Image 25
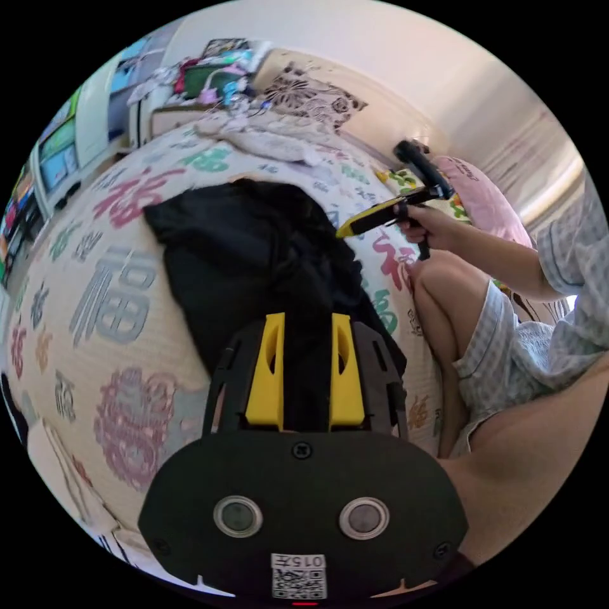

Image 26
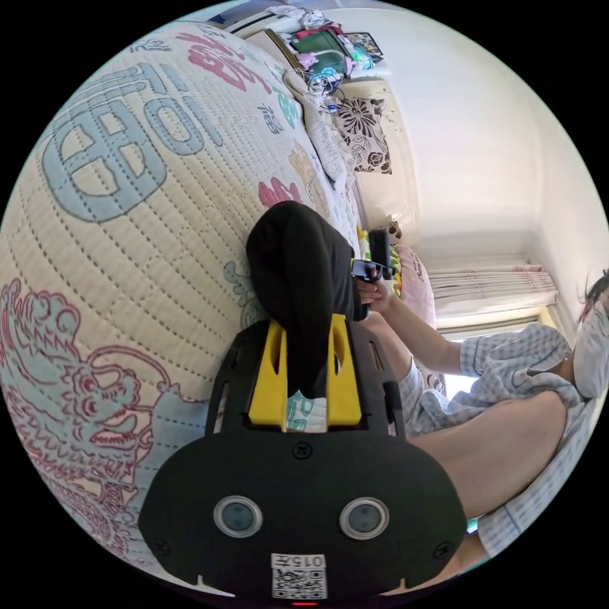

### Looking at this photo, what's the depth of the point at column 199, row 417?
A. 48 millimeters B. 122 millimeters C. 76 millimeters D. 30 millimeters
C

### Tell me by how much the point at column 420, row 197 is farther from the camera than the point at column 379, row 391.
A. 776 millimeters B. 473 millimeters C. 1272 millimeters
C

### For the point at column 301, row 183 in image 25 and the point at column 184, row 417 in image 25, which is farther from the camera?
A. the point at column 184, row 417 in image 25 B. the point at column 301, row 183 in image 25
B

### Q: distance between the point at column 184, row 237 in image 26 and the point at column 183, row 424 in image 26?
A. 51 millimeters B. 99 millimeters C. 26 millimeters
B

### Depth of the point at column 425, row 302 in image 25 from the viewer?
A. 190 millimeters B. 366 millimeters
B

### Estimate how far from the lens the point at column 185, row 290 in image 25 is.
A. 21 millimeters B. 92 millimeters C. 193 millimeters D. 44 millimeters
C

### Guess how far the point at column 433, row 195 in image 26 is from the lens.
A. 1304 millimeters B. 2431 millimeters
A

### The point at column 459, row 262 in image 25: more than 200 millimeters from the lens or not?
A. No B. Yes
B

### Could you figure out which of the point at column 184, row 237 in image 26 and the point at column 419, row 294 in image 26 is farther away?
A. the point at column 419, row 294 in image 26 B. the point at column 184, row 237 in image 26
A

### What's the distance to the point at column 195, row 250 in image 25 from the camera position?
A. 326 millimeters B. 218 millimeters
B

